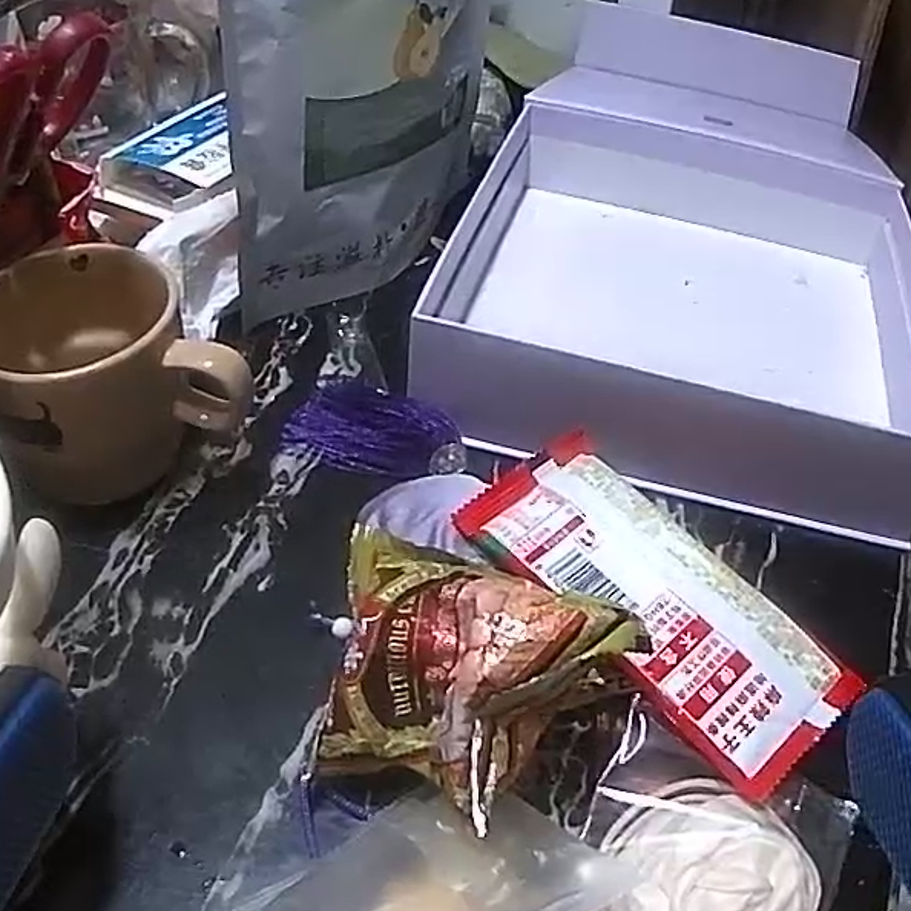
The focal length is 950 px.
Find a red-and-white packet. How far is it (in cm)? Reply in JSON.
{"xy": [743, 683], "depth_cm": 27.0}
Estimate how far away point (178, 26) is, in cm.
46.9
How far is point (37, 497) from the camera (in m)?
0.35
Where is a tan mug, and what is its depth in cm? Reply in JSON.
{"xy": [86, 379], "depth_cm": 30.1}
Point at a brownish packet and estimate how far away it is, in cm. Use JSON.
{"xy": [460, 663], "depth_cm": 24.1}
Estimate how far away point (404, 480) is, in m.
0.38
